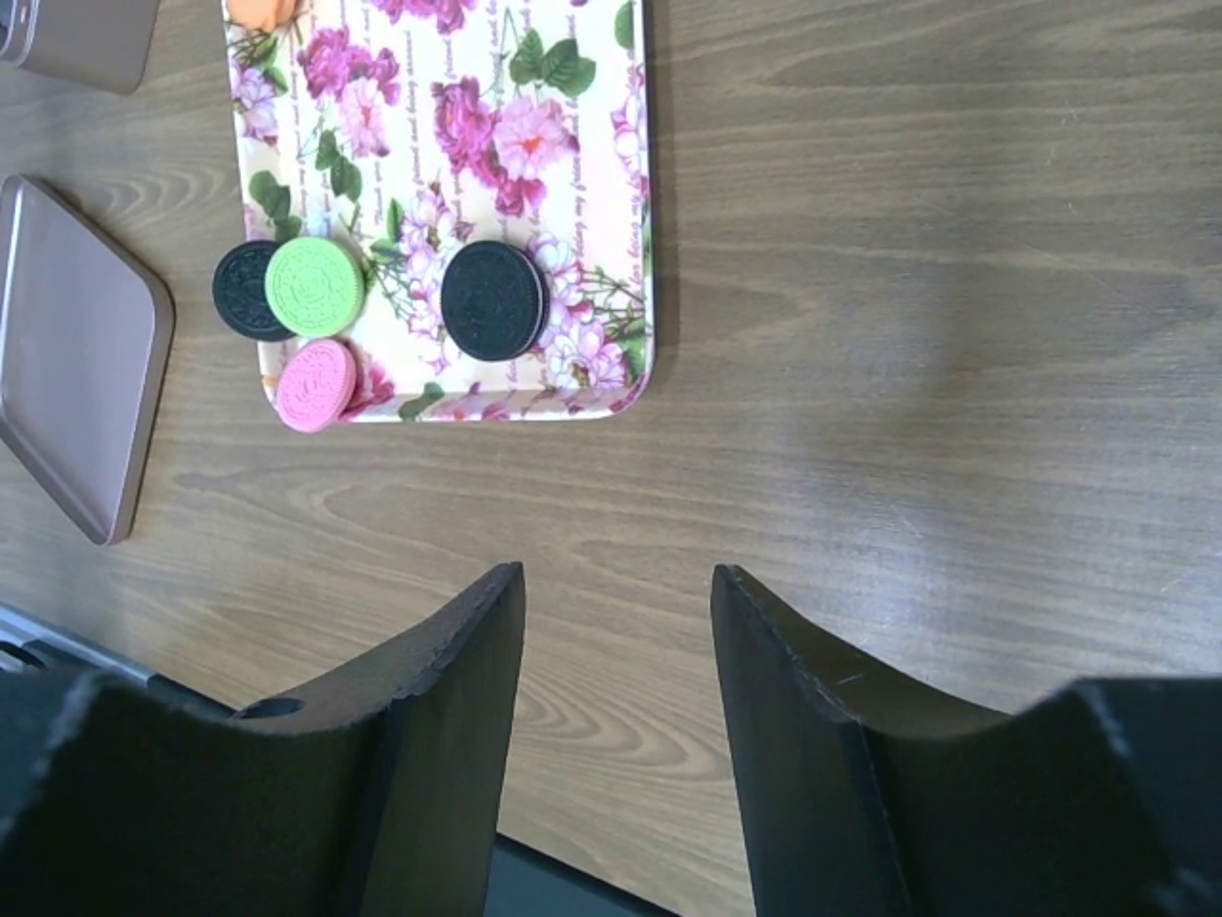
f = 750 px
In photo terms, if a rope tied to the pink round cookie at 316,386 is pulled leftwards, does the pink round cookie at 316,386 move toward the centre or away from the centre?
away from the centre
If I poke the green round cookie at 316,281 on its right side, will it slide toward the centre of the photo?
no
